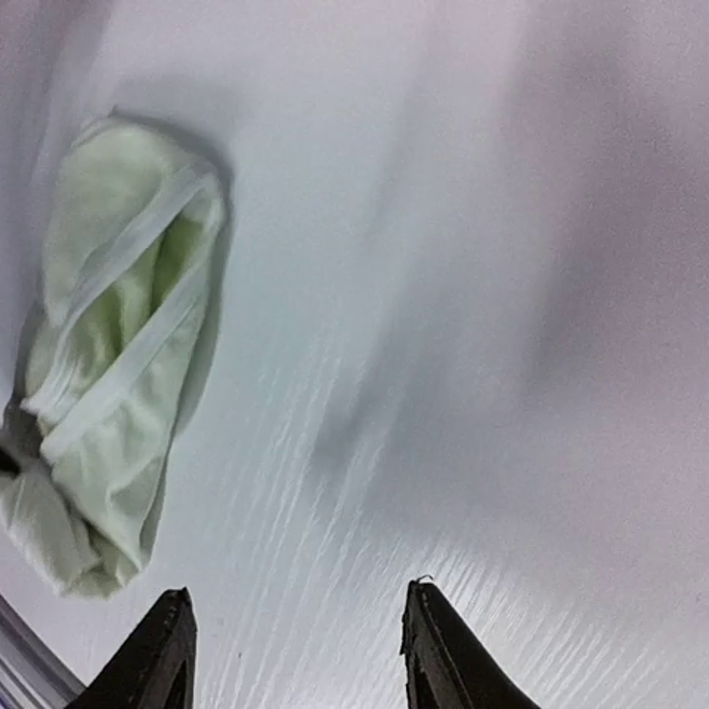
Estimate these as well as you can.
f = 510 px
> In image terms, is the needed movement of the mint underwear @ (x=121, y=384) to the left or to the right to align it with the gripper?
right
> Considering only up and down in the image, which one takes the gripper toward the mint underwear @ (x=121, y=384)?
up
